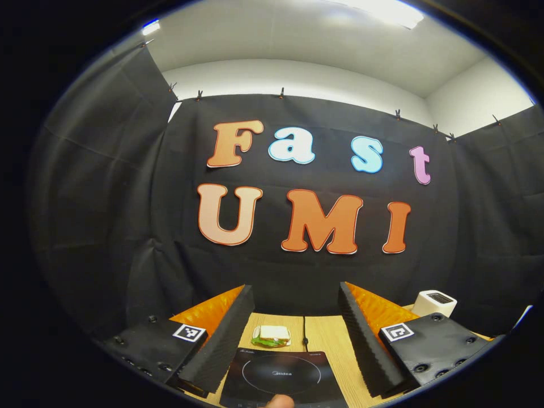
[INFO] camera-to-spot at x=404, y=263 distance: 721 mm
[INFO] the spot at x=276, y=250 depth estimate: 759 mm
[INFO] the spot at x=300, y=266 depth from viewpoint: 738 mm
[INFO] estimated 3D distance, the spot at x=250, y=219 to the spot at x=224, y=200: 161 mm
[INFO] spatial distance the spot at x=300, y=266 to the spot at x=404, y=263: 578 mm
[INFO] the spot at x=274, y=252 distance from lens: 757 mm
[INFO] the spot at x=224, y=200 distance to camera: 829 mm
